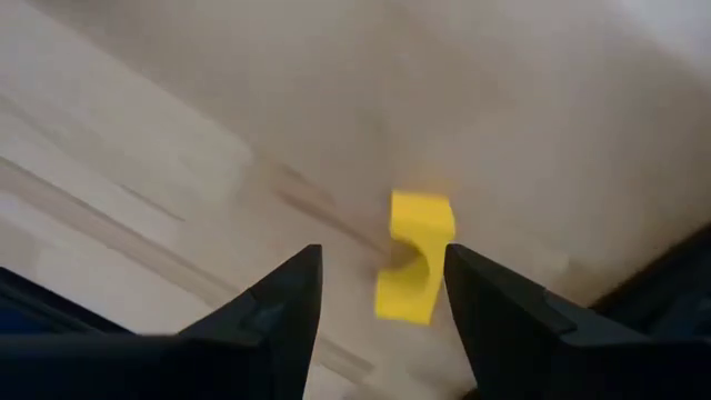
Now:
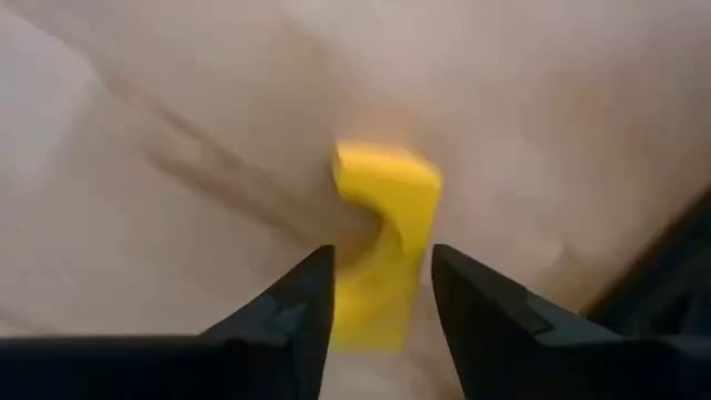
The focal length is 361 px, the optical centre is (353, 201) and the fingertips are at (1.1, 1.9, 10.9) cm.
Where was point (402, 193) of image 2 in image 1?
[427, 239]
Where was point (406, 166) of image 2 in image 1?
[435, 215]
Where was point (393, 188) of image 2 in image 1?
[425, 232]
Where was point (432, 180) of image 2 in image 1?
[450, 228]
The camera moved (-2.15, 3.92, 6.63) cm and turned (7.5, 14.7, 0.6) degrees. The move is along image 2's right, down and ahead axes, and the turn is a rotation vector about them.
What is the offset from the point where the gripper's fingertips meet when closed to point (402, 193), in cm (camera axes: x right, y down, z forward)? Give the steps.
Same point in image 1: (427, 239)
Lens distortion: small
With the camera's turn undone = (427, 239) rotated by (-7.5, -14.7, -0.6) degrees = (334, 286)
Shift in y = 286 − 193 = 93 px
Pixels from centre = 286 − 201 = 85 px
Depth = (focal length × move down − pixels from centre × move ahead) ÷ shift = (361 × 3.92 − 85 × 6.63) ÷ 93 = (1415.12 − 563.55) ÷ 93 = 851.57 ÷ 93 = 9.2 cm
Right of the camera = (x − centre x) × depth ÷ focal length = (402 − 353) × 9.2 ÷ 361 = 1.2 cm
Down from the camera = (y − centre y) × depth ÷ focal length = (193 − 201) × 9.2 ÷ 361 = -0.2 cm
From the fingertips = (right, down, depth) − fingertips = (1.2, -0.2, 9.2) − (1.1, 1.9, 10.9) = (0.1, -2.1, -1.7) cm
Between the fingers? no
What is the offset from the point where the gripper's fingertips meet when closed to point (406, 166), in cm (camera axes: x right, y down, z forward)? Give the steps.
Same point in image 1: (435, 215)
Lens distortion: small
With the camera's turn undone = (435, 215) rotated by (-7.5, -14.7, -0.6) degrees = (342, 262)
Shift in y = 262 − 166 = 96 px
Pixels from centre = 262 − 201 = 61 px
Depth = (focal length × move down − pixels from centre × move ahead) ÷ shift = (361 × 3.92 − 61 × 6.63) ÷ 96 = (1415.12 − 404.43) ÷ 96 = 1010.69 ÷ 96 = 10.5 cm
Right of the camera = (x − centre x) × depth ÷ focal length = (406 − 353) × 10.5 ÷ 361 = 1.5 cm
Down from the camera = (y − centre y) × depth ÷ focal length = (166 − 201) × 10.5 ÷ 361 = -1.0 cm
From the fingertips = (right, down, depth) − fingertips = (1.5, -1.0, 10.5) − (1.1, 1.9, 10.9) = (0.4, -2.9, -0.4) cm
Between the fingers? no
